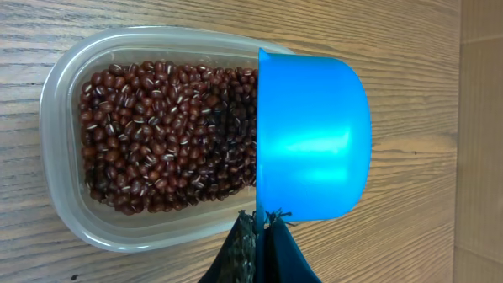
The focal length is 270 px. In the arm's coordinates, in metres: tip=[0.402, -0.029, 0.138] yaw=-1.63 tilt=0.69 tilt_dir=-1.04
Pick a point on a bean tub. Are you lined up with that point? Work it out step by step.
Bean tub: at (53, 148)
Spot straight below the gripper: (184, 177)
Gap right in the picture ≈ -0.064 m
Gap up in the picture ≈ 0.024 m
Picture right, in the arm's axes = (cos(yaw), sin(yaw)) = (cos(-1.63), sin(-1.63)) = (-0.059, -0.998)
Picture up, in the arm's axes = (-sin(yaw), cos(yaw)) = (0.998, -0.059)
Move = gap right × picture right + gap up × picture up = -0.064 × (-0.059, -0.998) + 0.024 × (0.998, -0.059) = (0.028, 0.062) m
Goal = tip + move = (0.402, -0.029) + (0.028, 0.062) = (0.430, 0.033) m
Distance to move = √(0.028² + 0.062²) = 0.068 m
Lined up (within 0.02 m)? 0.068 ≥ 0.02, so no
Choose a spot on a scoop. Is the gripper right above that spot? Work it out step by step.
Scoop: at (312, 136)
Spot straight below the gripper: (184, 177)
Gap right in the picture ≈ 0.016 m
Gap up in the picture ≈ 0.033 m
Picture right, in the arm's axes = (cos(yaw), sin(yaw)) = (cos(-1.63), sin(-1.63)) = (-0.059, -0.998)
Picture up, in the arm's axes = (-sin(yaw), cos(yaw)) = (0.998, -0.059)
Move = gap right × picture right + gap up × picture up = 0.016 × (-0.059, -0.998) + 0.033 × (0.998, -0.059) = (0.032, -0.018) m
Goal = tip + move = (0.402, -0.029) + (0.032, -0.018) = (0.434, -0.047) m
Distance to move = √(0.032² + (-0.018)²) = 0.037 m
Lined up (within 0.02 m)? 0.037 ≥ 0.02, so no
